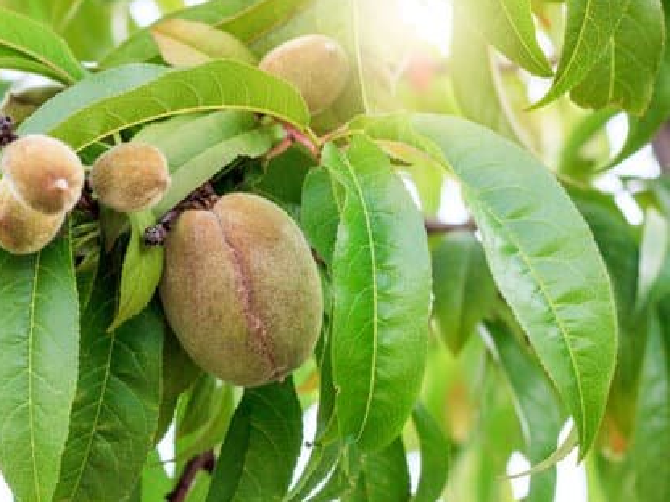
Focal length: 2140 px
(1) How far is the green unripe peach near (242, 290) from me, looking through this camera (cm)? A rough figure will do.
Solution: About 53 cm.
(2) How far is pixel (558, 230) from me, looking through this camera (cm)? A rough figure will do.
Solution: About 51 cm.
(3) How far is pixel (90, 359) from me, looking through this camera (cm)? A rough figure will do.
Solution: About 55 cm.
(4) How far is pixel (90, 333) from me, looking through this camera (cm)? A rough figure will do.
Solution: About 55 cm.
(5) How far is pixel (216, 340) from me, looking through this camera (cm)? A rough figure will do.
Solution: About 53 cm.
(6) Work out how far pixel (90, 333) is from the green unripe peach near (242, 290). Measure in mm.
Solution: It's about 45 mm.
